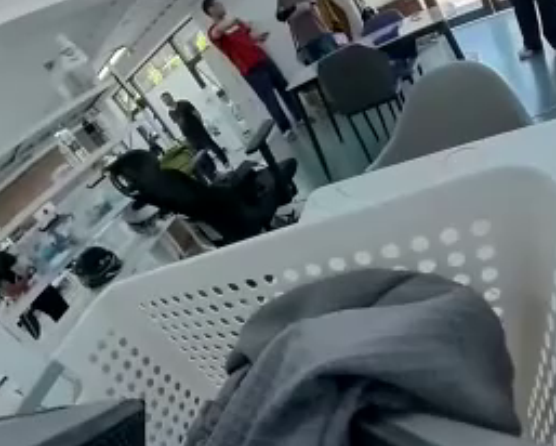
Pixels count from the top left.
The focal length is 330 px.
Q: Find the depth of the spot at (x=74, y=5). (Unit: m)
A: 2.25 m
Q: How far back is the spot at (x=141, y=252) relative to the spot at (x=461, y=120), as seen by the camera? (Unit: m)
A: 1.78 m
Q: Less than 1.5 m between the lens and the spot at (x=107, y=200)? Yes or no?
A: no
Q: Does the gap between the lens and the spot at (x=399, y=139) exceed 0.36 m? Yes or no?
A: yes
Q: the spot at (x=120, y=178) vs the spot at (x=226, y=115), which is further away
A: the spot at (x=226, y=115)
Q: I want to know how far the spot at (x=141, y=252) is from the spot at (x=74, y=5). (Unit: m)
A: 2.28 m
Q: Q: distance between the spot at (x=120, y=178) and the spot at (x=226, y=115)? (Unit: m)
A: 4.39 m
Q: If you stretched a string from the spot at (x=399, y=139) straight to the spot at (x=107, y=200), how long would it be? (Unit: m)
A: 2.18 m
